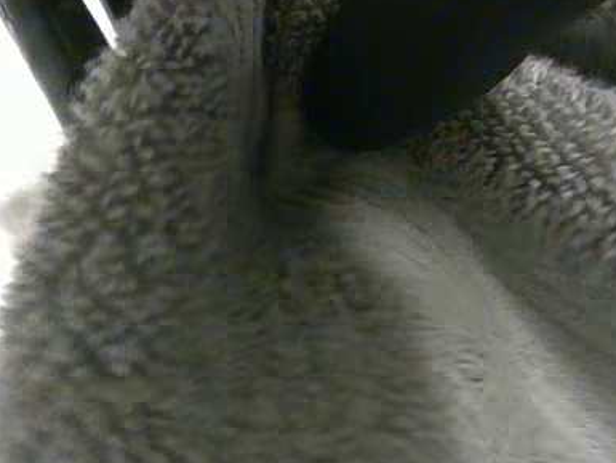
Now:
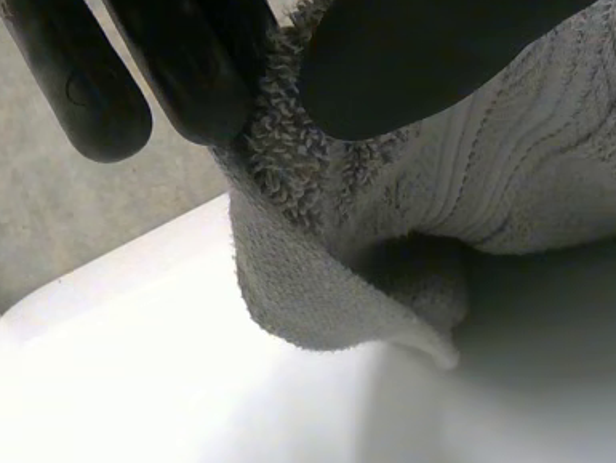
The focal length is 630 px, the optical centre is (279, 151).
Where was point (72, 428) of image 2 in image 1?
out of view
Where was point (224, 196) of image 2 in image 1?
out of view
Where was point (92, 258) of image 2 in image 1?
out of view
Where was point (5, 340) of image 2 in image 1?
out of view
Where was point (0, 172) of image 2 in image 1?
out of view
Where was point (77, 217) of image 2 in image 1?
out of view
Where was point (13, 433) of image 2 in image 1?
out of view
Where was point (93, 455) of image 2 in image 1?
out of view
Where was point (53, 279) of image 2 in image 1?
out of view
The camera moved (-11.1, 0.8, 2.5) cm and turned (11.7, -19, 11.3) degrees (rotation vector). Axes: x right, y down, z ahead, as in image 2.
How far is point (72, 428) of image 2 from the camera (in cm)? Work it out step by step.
In image 1: out of view, so can't triangulate
Estimated depth ≈ 37.8 cm
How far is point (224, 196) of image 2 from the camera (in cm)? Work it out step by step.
In image 1: out of view, so can't triangulate
Estimated depth ≈ 68.1 cm
